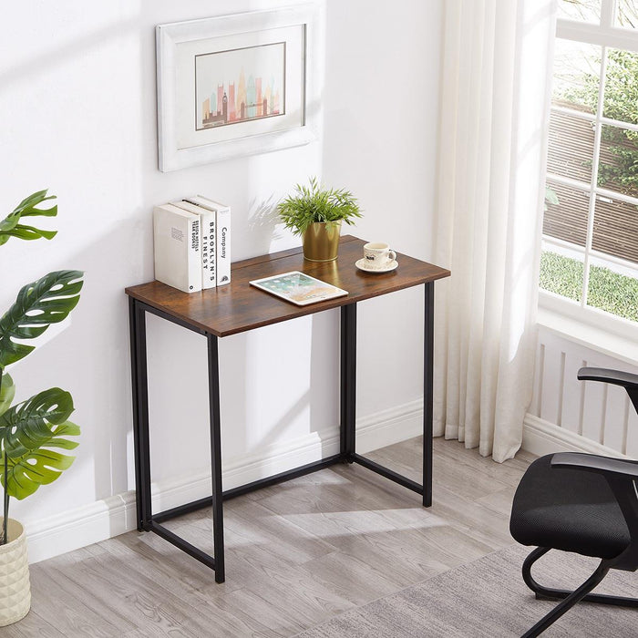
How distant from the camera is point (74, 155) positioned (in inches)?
124

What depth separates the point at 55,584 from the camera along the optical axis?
131 inches

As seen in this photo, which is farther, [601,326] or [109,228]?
[601,326]

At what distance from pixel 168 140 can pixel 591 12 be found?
159 centimetres

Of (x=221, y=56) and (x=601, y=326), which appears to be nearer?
(x=221, y=56)

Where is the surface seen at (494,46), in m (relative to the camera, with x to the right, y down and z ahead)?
(0.61, -0.94, 3.73)

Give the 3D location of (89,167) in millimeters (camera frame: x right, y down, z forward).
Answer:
(-680, -450, 3193)

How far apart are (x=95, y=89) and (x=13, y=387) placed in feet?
2.92

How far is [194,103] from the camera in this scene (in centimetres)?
331

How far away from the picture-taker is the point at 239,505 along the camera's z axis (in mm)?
3791

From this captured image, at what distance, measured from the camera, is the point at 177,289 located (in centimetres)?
334

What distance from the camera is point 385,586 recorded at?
3.31 m

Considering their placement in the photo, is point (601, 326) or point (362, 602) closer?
point (362, 602)

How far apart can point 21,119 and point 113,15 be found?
0.41m

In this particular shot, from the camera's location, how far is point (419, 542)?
3564mm

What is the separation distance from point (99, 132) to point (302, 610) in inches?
60.4

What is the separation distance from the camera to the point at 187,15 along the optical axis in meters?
3.23

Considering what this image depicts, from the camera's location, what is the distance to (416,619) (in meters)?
3.15

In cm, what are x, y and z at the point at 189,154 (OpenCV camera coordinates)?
(-40, -51, 335)

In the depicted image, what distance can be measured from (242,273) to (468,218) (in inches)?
37.6

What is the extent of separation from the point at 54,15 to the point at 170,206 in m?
0.66
